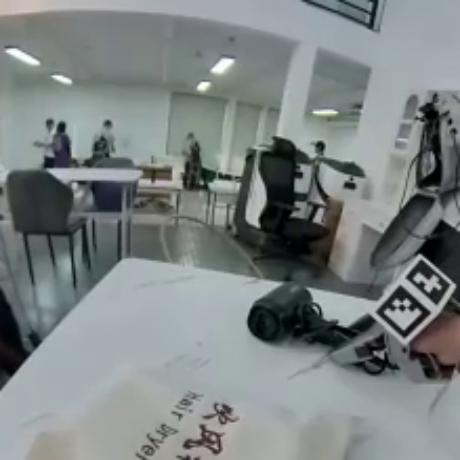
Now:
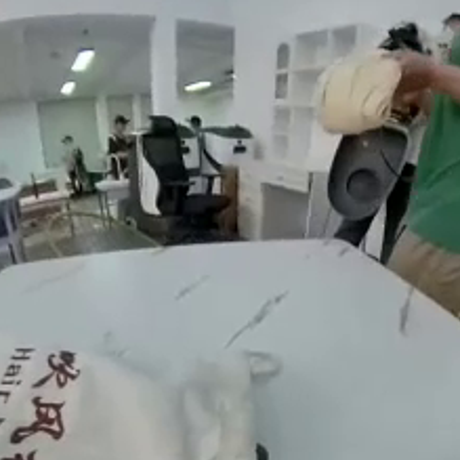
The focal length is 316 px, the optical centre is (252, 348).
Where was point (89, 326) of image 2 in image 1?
[185, 332]
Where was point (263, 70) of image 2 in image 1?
[389, 116]
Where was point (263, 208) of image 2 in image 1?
[357, 247]
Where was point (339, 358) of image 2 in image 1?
[368, 416]
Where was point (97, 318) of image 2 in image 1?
[193, 326]
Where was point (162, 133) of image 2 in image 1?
[281, 154]
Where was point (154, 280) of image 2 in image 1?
[243, 306]
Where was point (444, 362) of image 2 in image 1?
[454, 446]
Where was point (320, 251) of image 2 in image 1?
hidden
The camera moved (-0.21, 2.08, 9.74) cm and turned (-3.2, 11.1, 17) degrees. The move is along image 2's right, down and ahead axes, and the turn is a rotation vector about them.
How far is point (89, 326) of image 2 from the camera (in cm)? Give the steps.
Match in image 1: (185, 332)
Lens distortion: too large to triangulate
Depth ~ 36.8 cm
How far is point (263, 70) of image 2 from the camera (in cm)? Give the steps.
Match in image 1: (389, 116)
Lens distortion: too large to triangulate
Depth ~ 264.1 cm
